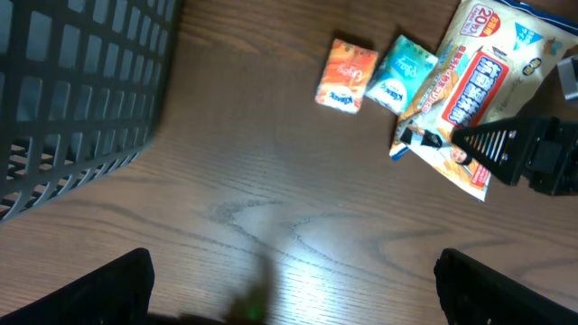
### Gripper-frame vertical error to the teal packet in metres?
0.028 m up

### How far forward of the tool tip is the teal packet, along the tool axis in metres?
0.270 m

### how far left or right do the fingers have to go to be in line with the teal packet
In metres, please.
0.130 m to the right

